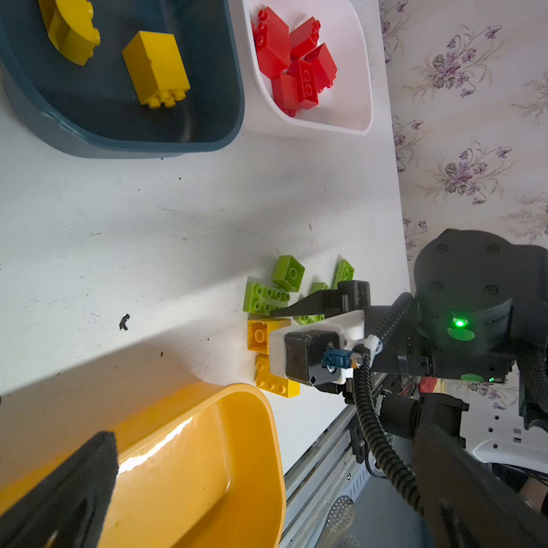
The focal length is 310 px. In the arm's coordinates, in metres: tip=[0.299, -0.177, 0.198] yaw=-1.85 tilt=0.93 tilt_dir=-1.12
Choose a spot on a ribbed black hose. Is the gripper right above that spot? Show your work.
Ribbed black hose: pixel (373, 427)
Where the gripper would land: (90, 362)
Error right in the picture ≈ 0.080 m
Error up in the picture ≈ -0.018 m
Picture right, in the arm's axes = (cos(yaw), sin(yaw)) = (cos(-1.85), sin(-1.85)) = (-0.276, -0.961)
Picture up, in the arm's axes = (-sin(yaw), cos(yaw)) = (0.961, -0.276)
Move = error right × picture right + error up × picture up = 0.080 × (-0.276, -0.961) + (-0.018) × (0.961, -0.276) = (-0.039, -0.072) m
Target = tip + move = (0.299, -0.177) + (-0.039, -0.072) = (0.260, -0.249) m
Distance to move = √((-0.039)² + (-0.072)²) = 0.082 m
Lined up (within 0.02 m)? 0.082 ≥ 0.02, so no
